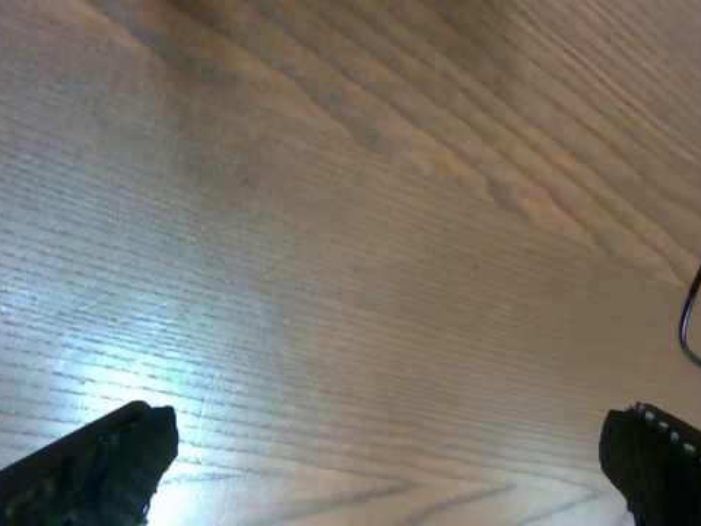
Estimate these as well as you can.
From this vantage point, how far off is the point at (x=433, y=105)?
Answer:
22.8 centimetres.
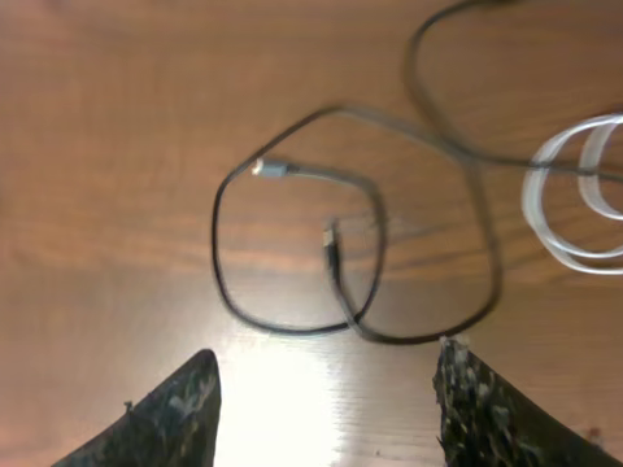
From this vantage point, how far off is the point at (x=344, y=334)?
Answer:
37.4 centimetres.
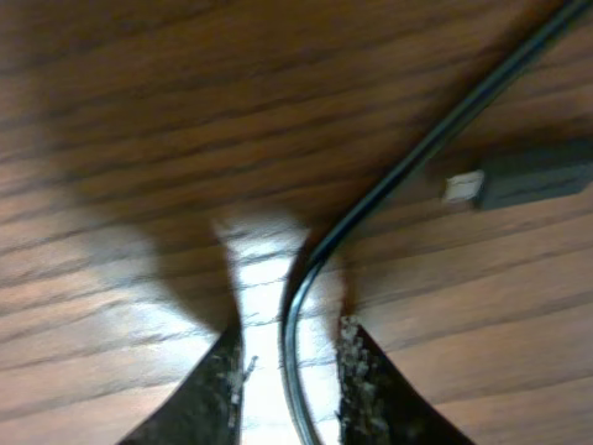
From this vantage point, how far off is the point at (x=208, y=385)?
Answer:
7.4 centimetres.
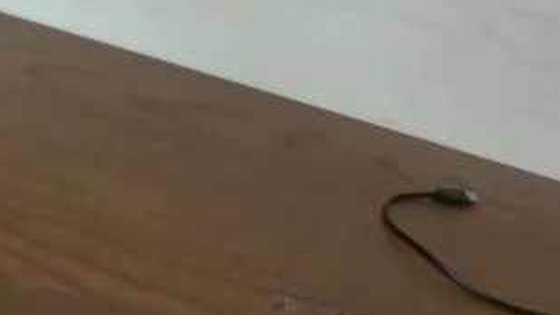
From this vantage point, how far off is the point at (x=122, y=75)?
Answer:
56.5 centimetres.
